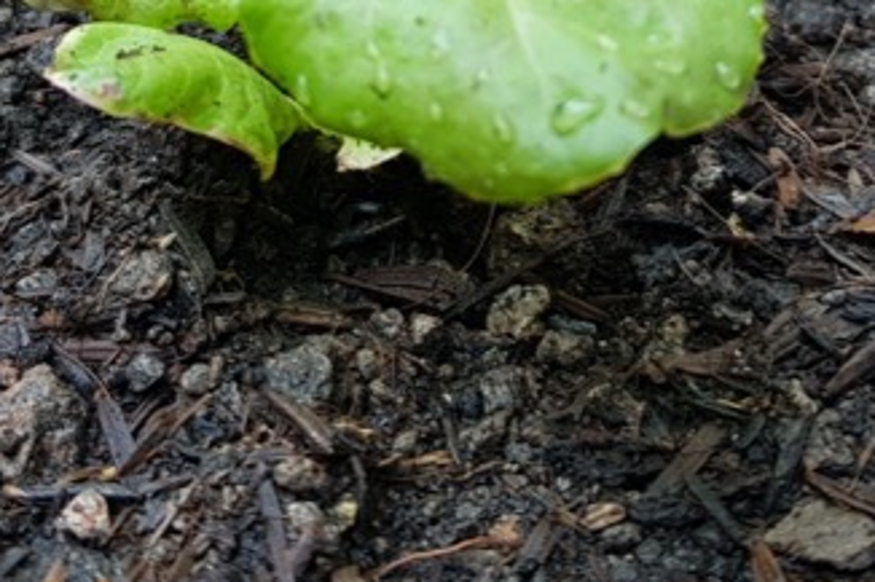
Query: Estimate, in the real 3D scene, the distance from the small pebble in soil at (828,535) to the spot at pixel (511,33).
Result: about 0.067m
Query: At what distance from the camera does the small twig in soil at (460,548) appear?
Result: about 0.260m
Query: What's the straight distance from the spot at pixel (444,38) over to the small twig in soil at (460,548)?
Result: about 0.059m
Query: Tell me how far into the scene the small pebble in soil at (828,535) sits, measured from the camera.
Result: about 0.258m
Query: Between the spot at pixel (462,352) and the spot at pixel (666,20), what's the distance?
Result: about 0.053m
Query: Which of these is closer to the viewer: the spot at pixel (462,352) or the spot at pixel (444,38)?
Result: the spot at pixel (444,38)
